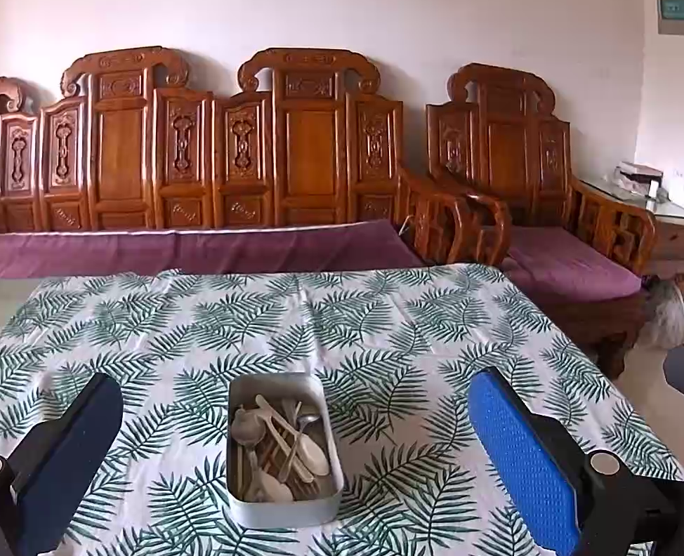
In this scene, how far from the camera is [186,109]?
4.593 ft

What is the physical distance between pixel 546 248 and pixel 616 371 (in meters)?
0.568

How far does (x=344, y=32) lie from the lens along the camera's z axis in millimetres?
1430

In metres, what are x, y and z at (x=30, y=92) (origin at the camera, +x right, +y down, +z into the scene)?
(-1.229, -0.736, 1.275)

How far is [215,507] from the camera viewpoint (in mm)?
421

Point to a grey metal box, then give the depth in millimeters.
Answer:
[285,512], 391 millimeters

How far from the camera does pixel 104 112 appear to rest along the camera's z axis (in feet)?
4.394

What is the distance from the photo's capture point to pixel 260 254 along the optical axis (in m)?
1.295

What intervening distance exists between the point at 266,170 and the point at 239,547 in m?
1.318

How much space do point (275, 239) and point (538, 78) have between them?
130.4 centimetres

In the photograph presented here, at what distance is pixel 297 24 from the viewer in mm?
1391

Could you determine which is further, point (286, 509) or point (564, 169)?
point (564, 169)

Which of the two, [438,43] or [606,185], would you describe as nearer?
[438,43]

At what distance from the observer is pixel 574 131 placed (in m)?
1.729

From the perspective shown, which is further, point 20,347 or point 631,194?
point 631,194

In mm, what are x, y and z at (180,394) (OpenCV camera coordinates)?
(-231, 173, 582)

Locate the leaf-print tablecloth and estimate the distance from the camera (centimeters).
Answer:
(368, 338), 75.6 centimeters

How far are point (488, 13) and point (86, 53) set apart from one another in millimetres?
1615

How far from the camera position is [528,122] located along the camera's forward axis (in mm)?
1622

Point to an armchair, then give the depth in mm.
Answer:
[543, 197], 1703 mm
